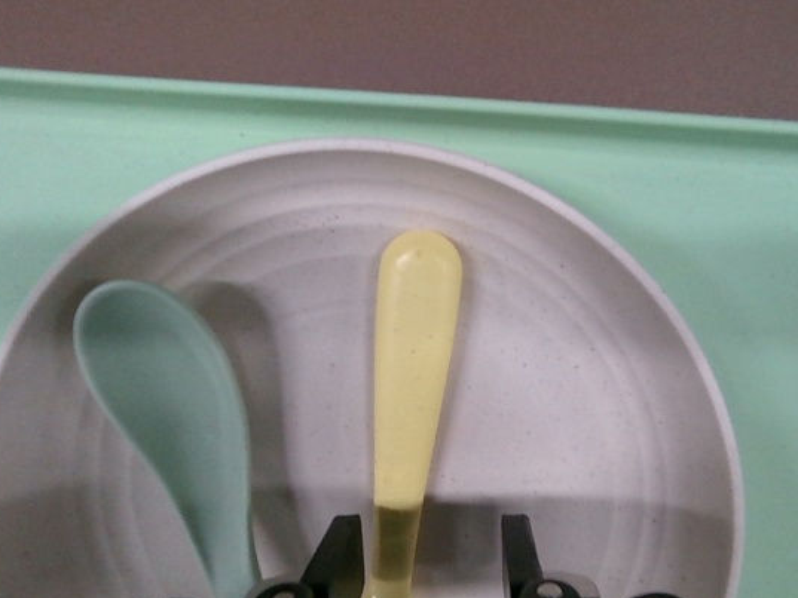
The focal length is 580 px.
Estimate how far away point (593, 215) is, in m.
0.158
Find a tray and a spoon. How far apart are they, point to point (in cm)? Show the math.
Tray: at (789, 236), depth ~ 15.8 cm
Spoon: at (156, 368), depth ~ 14.9 cm
Difference across the image ~ 17.4 cm
Depth difference = 15.8 - 14.9 = 0.9 cm
Straight-line distance = sqrt(difference across the image**2 + depth difference**2) = sqrt(17.4**2 + 0.9**2) = 17.4 cm
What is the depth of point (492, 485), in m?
0.167
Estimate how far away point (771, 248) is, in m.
0.159
